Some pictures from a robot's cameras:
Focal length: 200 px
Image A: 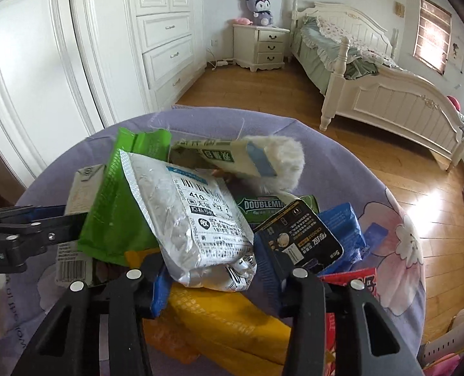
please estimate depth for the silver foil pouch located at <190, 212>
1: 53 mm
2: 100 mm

2: 100 mm

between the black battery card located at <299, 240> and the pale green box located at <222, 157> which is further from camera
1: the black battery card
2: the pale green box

2: the pale green box

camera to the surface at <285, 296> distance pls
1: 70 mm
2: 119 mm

1: 70 mm

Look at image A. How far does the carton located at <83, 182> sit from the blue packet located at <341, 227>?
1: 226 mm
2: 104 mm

1: 226 mm

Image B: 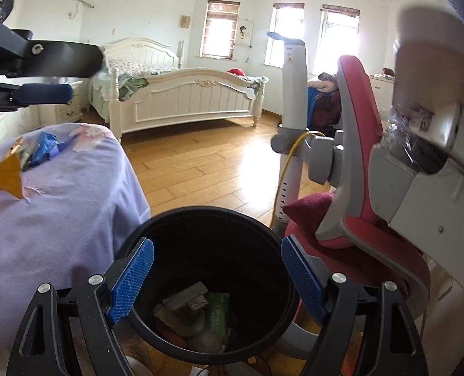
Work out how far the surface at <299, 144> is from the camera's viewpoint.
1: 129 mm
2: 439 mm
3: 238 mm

2: 439 mm

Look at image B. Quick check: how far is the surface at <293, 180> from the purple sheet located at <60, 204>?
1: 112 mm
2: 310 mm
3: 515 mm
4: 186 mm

3: 515 mm

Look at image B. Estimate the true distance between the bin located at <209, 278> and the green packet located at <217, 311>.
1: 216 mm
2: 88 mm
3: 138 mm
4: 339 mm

2: 88 mm

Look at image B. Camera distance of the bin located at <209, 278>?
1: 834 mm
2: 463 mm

2: 463 mm

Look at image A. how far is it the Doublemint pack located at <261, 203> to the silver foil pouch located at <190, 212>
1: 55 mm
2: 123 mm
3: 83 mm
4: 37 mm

3: 83 mm

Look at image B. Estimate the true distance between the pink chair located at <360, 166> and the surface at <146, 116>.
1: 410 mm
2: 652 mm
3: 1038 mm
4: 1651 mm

4: 1651 mm

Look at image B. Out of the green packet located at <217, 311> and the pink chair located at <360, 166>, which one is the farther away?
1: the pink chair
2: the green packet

2: the green packet

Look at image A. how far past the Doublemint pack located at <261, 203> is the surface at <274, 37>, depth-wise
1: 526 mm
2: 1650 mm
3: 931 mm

2: 1650 mm

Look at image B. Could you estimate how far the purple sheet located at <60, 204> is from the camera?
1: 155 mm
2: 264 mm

1: 155 mm

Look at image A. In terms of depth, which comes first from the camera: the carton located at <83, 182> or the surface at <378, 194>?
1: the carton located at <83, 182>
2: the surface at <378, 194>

1: the carton located at <83, 182>

